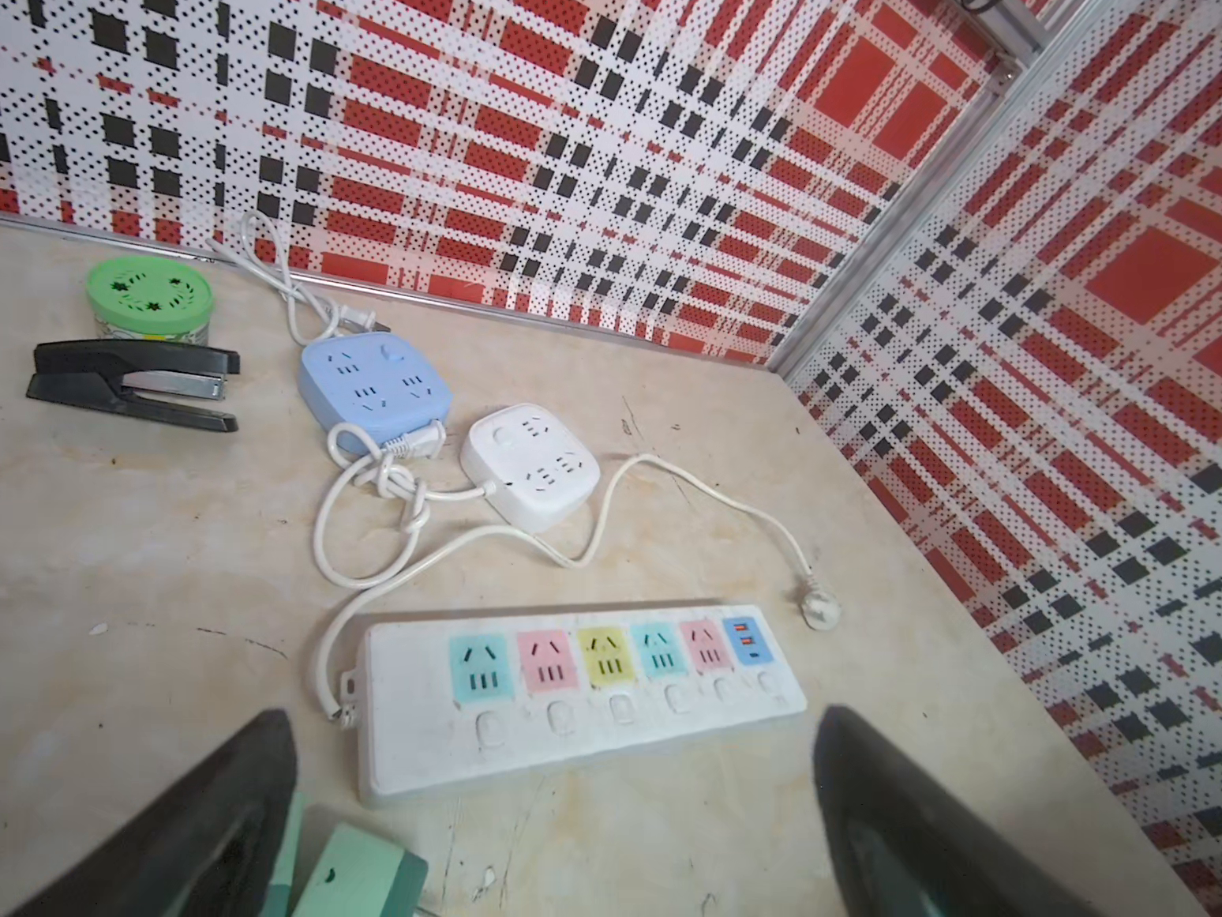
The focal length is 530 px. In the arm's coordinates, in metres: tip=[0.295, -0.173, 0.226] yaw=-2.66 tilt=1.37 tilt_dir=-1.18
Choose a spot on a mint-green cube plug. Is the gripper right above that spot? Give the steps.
Mint-green cube plug: at (360, 872)
Going straight down, the gripper lands: below the picture
Error right in the picture ≈ -0.007 m
Error up in the picture ≈ 0.026 m
Picture right, in the arm's axes = (cos(yaw), sin(yaw)) = (cos(-2.66), sin(-2.66)) = (-0.886, -0.463)
Picture up, in the arm's axes = (-sin(yaw), cos(yaw)) = (0.463, -0.886)
Move = error right × picture right + error up × picture up = -0.007 × (-0.886, -0.463) + 0.026 × (0.463, -0.886) = (0.018, -0.020) m
New position = tip + move = (0.295, -0.173) + (0.018, -0.020) = (0.313, -0.193) m
Distance to move = √(0.018² + (-0.020)²) = 0.027 m
Lined up (within 0.02 m)? 0.027 ≥ 0.02, so no
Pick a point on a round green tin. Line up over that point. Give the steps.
Round green tin: at (150, 298)
Going straight down, the gripper lands: below the picture
Error right in the picture ≈ -0.219 m
Error up in the picture ≈ 0.287 m
Picture right, in the arm's axes = (cos(yaw), sin(yaw)) = (cos(-2.66), sin(-2.66)) = (-0.886, -0.463)
Picture up, in the arm's axes = (-sin(yaw), cos(yaw)) = (0.463, -0.886)
Move = error right × picture right + error up × picture up = -0.219 × (-0.886, -0.463) + 0.287 × (0.463, -0.886) = (0.327, -0.153) m
New position = tip + move = (0.295, -0.173) + (0.327, -0.153) = (0.622, -0.326) m
Distance to move = √(0.327² + (-0.153)²) = 0.361 m
Lined up before moving (within 0.02 m)? 0.361 ≥ 0.02, so no
